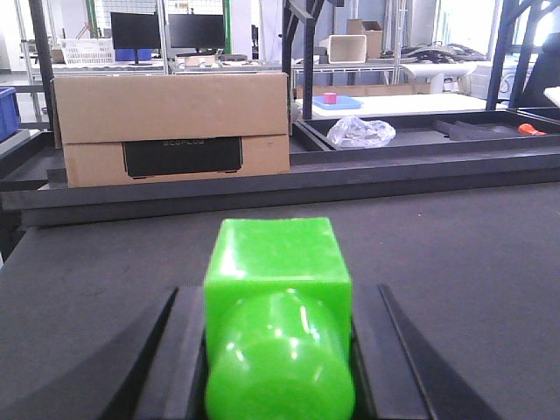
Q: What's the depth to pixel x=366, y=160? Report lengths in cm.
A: 121.7 cm.
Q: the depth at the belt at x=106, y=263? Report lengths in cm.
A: 72.8 cm.
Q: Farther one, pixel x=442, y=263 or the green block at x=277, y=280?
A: Pixel x=442, y=263.
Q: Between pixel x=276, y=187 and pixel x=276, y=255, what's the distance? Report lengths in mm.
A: 826 mm.
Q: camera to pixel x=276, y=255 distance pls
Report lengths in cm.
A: 10.0 cm.
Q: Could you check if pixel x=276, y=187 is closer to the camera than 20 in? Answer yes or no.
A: No.
